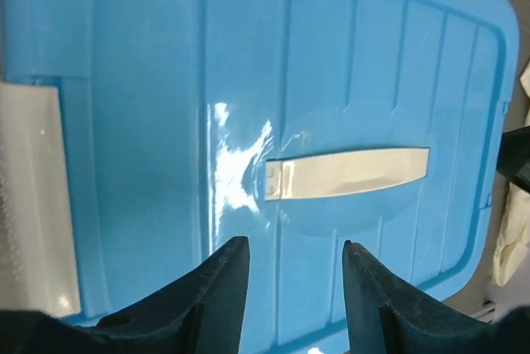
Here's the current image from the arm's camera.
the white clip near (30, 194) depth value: 12.7 cm
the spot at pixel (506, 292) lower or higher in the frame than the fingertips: Lower
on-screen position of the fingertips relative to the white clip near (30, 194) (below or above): Below
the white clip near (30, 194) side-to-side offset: Left by 8.5 cm
